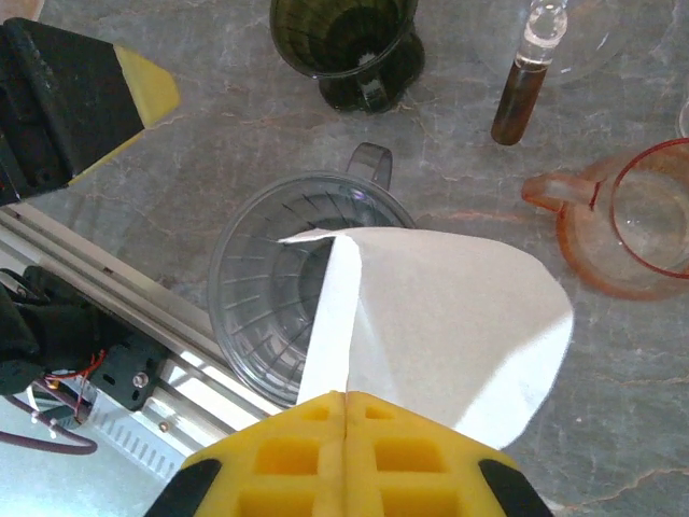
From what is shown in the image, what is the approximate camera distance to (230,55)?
1.322 feet

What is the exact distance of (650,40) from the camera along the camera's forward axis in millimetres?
303

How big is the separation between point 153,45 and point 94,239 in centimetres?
21.0

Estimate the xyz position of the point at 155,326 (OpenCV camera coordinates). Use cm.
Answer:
(-18.8, 7.0, 40.7)

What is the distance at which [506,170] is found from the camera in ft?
1.071

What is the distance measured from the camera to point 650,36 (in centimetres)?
30.3

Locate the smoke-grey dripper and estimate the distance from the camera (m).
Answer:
(269, 291), 0.213 m

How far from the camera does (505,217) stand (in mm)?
325

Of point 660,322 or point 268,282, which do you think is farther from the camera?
point 660,322

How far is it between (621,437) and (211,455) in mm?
329

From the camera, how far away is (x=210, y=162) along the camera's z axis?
403mm

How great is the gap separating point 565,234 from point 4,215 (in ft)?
1.894

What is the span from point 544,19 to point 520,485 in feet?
0.808

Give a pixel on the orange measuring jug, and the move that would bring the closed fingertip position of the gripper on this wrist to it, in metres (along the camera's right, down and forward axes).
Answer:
(635, 226), offset (0.205, -0.055, 0.206)

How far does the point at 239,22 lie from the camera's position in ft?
1.320

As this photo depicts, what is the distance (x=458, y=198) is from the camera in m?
0.336

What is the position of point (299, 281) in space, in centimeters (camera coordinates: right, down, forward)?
(-2.6, 1.4, 22.0)

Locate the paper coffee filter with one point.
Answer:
[441,323]

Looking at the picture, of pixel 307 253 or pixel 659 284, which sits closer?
pixel 307 253

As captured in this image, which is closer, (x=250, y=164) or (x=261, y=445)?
(x=261, y=445)
